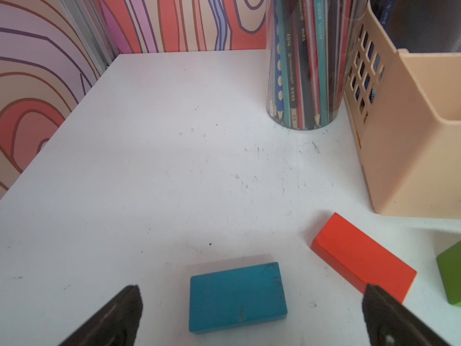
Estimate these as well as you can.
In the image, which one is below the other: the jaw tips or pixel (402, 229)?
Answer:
The jaw tips
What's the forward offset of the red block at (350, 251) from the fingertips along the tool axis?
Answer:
About 2.1 in
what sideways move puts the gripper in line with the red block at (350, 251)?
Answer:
Right by 2.7 in
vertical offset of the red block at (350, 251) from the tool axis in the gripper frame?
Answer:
Down by 1.1 in
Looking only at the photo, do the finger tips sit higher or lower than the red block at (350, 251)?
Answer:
Lower
